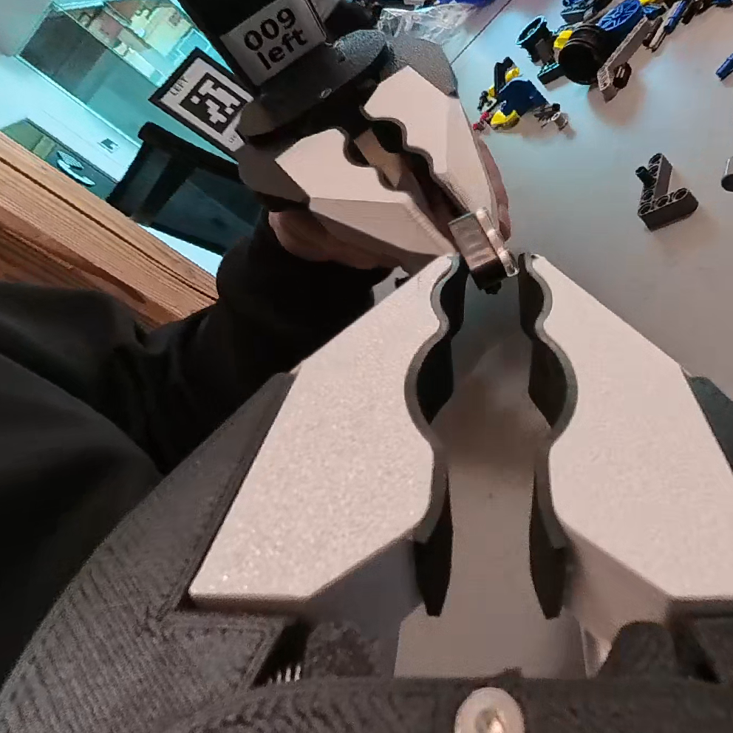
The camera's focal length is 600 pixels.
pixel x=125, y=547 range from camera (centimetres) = 8
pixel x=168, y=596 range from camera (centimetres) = 7
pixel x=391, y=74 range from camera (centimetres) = 23
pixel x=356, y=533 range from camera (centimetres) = 7
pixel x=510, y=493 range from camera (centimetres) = 21
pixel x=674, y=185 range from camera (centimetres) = 22
